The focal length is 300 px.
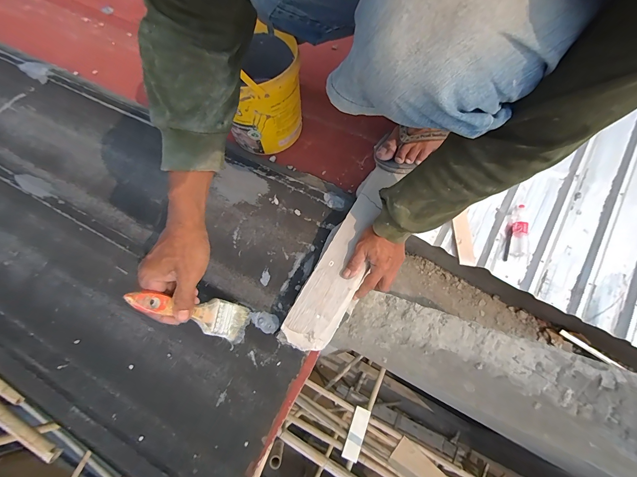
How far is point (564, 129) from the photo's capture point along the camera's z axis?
267 millimetres

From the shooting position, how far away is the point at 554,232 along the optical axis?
171.6 centimetres

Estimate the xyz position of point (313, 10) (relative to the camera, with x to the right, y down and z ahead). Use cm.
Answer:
(-0.9, -37.4, 49.6)

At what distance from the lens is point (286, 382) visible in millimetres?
504

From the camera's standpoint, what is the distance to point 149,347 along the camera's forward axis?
1.752 feet

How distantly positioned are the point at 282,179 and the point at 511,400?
3.585 feet

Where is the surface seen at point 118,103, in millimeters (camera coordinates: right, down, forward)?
(-474, -320, 718)

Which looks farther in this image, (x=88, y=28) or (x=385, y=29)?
(x=88, y=28)

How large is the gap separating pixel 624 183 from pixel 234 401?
2383mm

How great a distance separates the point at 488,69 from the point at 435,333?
1226mm

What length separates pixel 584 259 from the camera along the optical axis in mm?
1671

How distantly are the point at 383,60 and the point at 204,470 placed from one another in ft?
1.890

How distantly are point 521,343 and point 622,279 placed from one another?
1022 millimetres

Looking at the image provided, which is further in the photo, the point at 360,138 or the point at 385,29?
the point at 360,138

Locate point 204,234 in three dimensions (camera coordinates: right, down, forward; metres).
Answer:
(-0.142, -0.004, 0.379)

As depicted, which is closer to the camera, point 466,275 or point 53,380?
point 53,380

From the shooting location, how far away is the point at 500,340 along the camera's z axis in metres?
1.146

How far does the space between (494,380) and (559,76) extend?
115.4cm

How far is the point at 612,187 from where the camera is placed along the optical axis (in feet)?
5.814

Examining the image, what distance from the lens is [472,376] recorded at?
1135mm

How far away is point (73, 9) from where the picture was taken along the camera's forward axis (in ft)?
2.883

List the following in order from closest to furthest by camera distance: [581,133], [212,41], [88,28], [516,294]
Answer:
[581,133] < [212,41] < [88,28] < [516,294]

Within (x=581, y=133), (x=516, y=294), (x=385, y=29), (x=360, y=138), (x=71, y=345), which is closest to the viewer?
(x=385, y=29)
